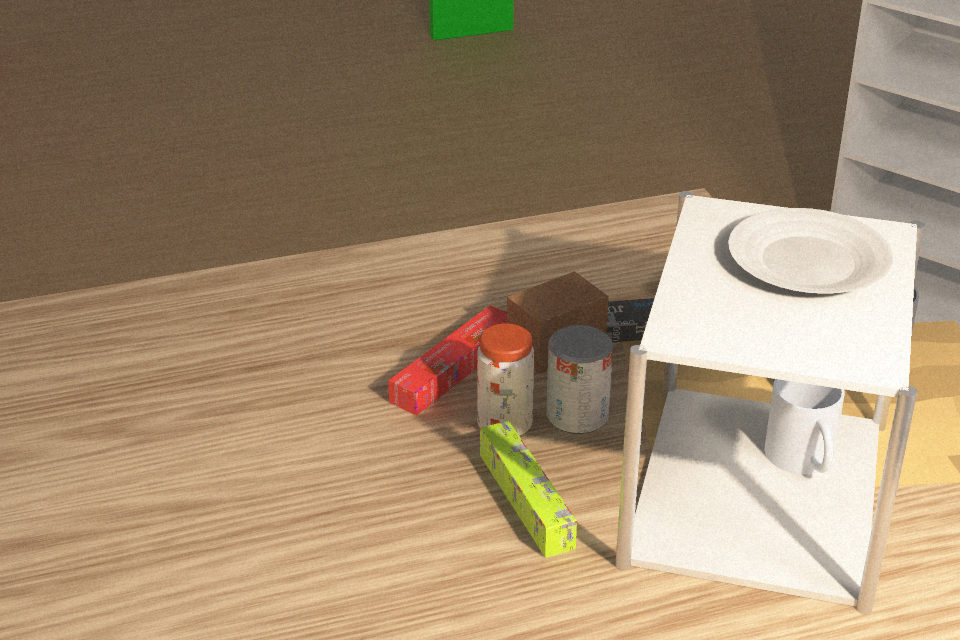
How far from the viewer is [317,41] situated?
463.5cm

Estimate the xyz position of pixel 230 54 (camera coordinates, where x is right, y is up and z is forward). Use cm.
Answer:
(-75.3, 80.1, 455.8)

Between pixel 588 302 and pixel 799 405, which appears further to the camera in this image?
pixel 588 302

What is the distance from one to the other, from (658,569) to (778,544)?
0.133 m

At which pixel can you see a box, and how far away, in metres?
(556, 311), 1.844 metres

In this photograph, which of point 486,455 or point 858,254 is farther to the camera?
point 486,455

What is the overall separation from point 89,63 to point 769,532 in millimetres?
3391

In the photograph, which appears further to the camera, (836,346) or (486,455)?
(486,455)

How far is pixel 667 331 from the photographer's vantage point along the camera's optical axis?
1459mm

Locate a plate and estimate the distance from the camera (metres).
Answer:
(810, 250), 1.573 metres

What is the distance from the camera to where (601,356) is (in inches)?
67.58

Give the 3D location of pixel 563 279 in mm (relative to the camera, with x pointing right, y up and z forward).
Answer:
(105, 51, 1903)

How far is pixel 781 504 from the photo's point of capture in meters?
1.655

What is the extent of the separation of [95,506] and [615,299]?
0.731 meters

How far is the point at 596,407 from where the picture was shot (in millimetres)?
1752

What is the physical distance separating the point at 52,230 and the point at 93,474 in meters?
2.130

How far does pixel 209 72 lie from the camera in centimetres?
445.4

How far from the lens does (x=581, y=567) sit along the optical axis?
5.214 feet

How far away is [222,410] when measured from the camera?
1.810 meters
